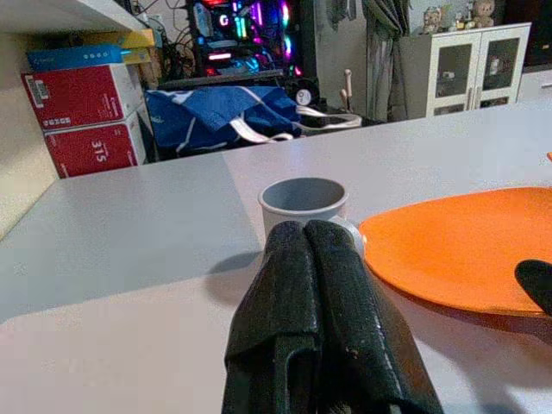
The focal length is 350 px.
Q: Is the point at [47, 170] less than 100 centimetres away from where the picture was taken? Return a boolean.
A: True
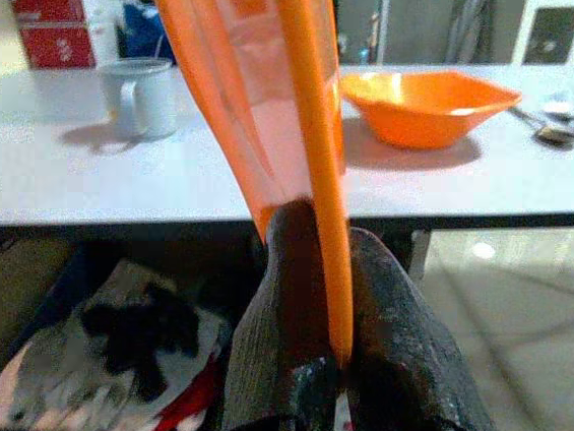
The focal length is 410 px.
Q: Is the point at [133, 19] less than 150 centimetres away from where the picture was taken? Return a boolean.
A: True
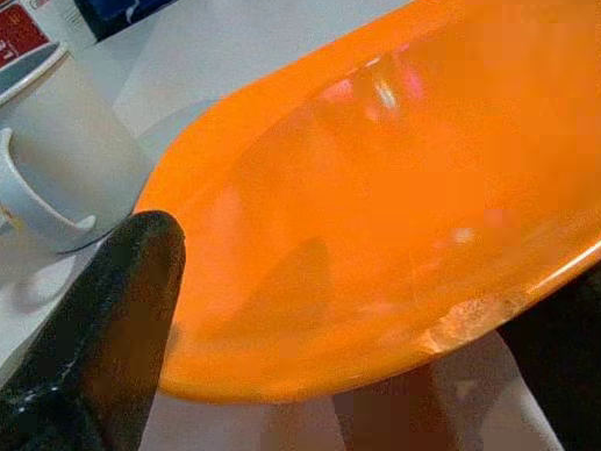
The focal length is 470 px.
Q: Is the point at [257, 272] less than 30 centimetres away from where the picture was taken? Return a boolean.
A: True
